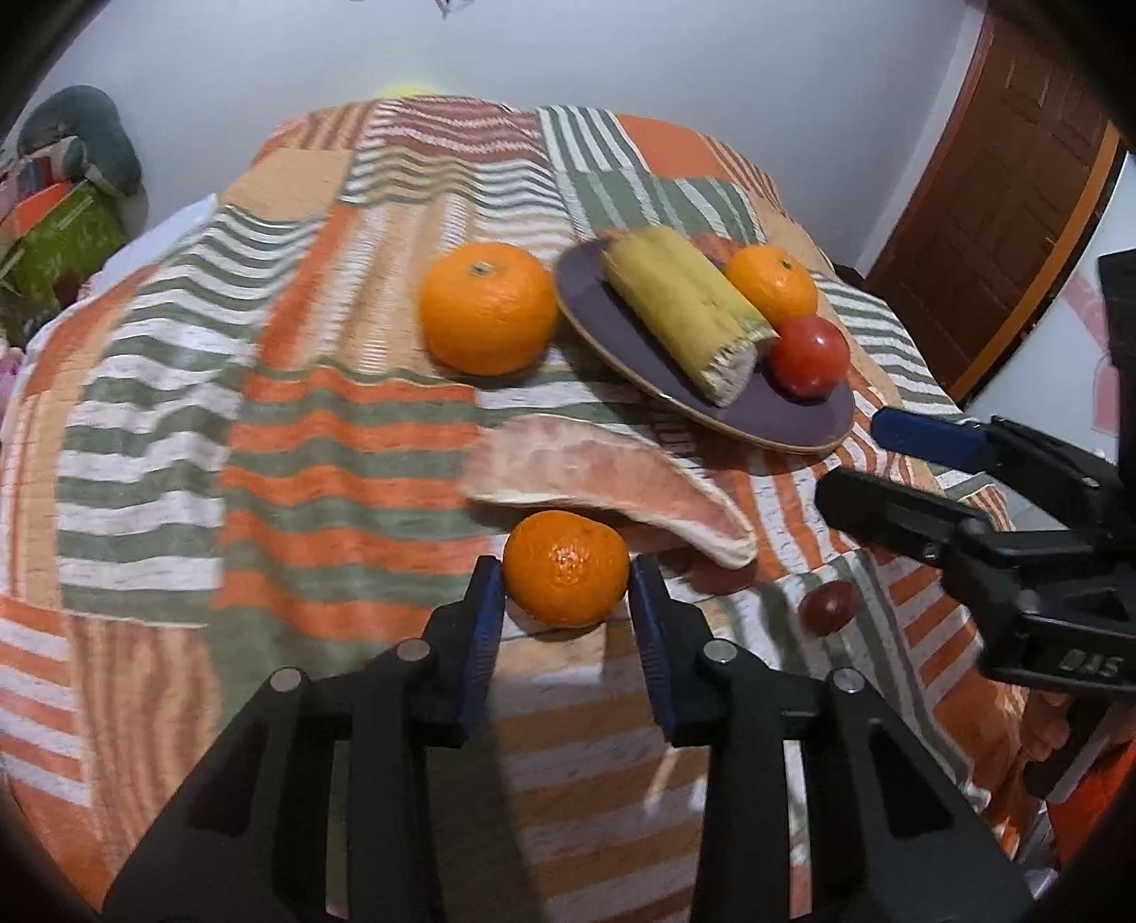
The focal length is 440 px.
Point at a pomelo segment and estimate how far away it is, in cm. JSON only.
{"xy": [604, 476], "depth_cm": 14.5}
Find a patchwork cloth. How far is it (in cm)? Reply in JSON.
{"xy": [212, 441], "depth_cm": 13.1}
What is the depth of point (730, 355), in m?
0.180
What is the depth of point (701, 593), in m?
0.148
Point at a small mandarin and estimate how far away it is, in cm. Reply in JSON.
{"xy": [566, 577], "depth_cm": 10.5}
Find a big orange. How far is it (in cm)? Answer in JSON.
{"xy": [487, 306], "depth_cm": 16.3}
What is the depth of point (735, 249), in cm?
33.3
